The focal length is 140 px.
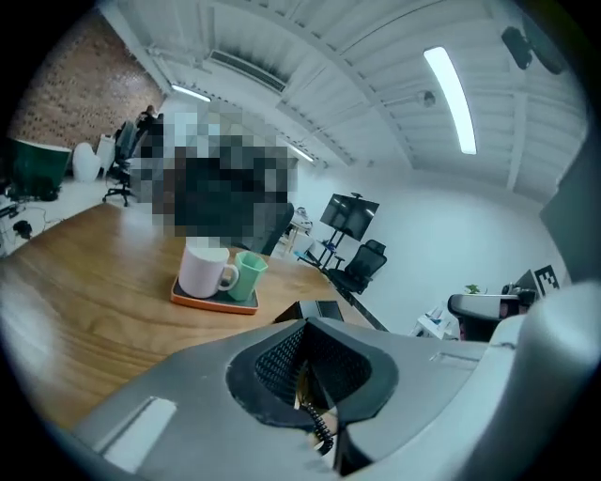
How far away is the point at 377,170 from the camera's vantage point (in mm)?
2520

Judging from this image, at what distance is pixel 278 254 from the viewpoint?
8.512ft

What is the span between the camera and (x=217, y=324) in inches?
8.01

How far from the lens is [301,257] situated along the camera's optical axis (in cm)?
286.1

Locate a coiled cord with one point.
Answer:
[320, 425]

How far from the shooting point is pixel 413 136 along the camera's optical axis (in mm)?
1456

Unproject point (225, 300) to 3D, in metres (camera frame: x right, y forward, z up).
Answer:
(-0.150, 0.244, -0.115)

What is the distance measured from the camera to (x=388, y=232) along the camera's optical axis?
6.710 ft

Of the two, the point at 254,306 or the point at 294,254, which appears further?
the point at 294,254

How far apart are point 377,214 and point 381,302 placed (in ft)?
4.767

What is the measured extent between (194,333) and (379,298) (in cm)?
224.3

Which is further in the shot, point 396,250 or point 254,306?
point 396,250

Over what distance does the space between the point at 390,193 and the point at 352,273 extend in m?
1.559

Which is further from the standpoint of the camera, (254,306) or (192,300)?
(254,306)

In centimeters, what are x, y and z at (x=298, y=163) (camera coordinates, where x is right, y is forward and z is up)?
(-14.8, 397.7, 235.1)

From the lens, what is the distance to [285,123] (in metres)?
2.892

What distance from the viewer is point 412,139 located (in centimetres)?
151.4

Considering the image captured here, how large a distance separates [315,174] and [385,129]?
9.317ft
